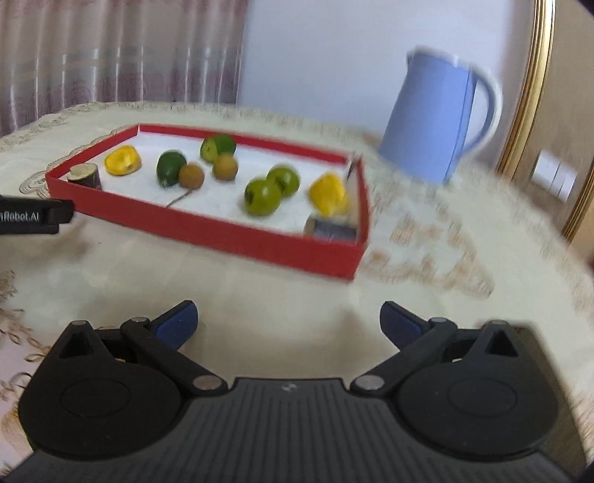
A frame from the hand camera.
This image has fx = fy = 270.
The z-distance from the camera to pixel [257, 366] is 0.14 meters.
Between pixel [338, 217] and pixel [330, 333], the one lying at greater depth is pixel [338, 217].
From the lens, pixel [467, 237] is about 0.30 meters away.
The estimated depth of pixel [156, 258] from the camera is 0.19 meters.
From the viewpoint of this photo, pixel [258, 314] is 0.17 meters away.
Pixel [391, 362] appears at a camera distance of 0.06 meters.
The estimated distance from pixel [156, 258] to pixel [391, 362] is 0.18 meters.
